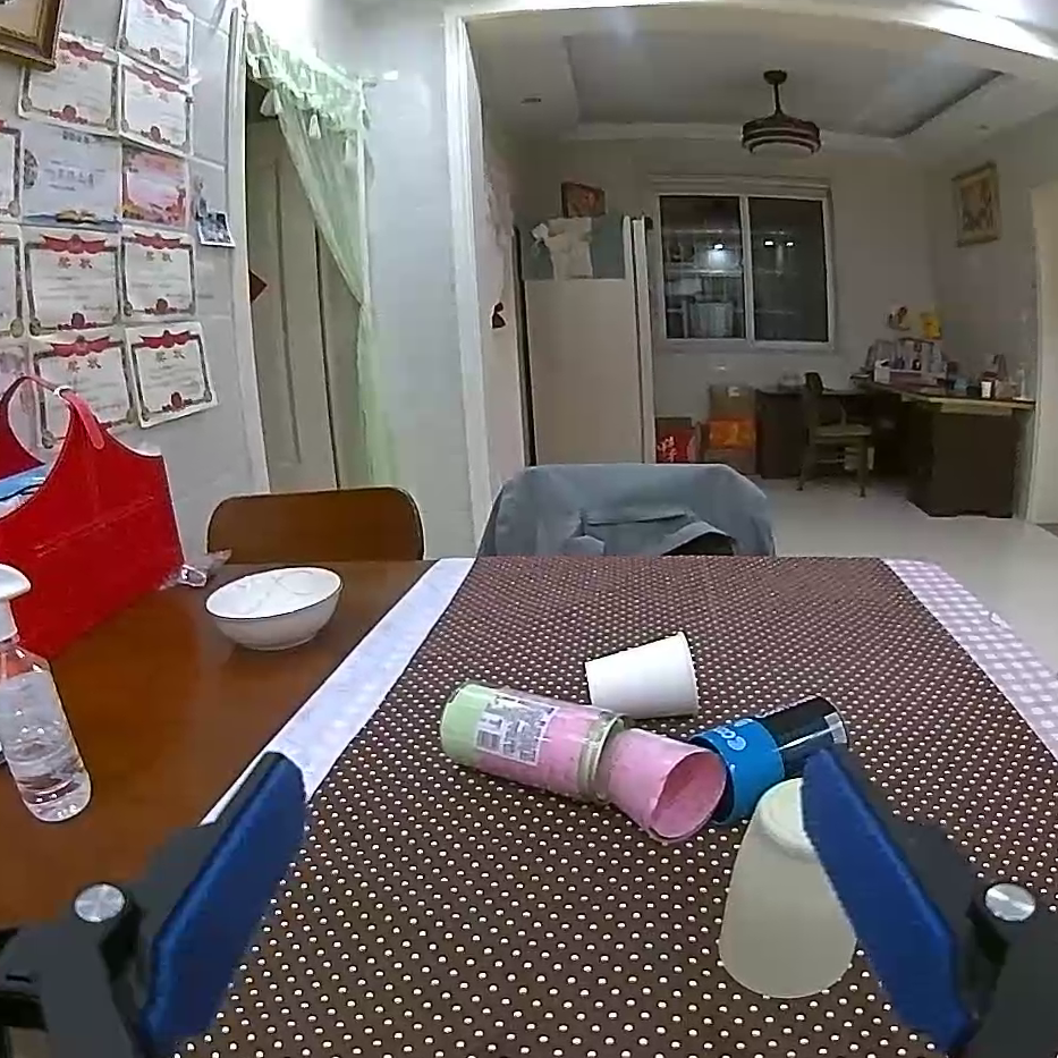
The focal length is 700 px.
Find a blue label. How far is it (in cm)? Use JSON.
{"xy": [754, 760], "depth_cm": 42.9}
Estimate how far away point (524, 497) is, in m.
1.240
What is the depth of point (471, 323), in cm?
246.0
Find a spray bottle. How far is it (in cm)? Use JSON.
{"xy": [48, 770], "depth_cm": 43.9}
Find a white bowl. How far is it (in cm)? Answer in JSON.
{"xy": [250, 621], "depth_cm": 72.3}
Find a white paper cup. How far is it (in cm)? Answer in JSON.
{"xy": [653, 678], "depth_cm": 55.8}
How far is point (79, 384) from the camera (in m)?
1.014
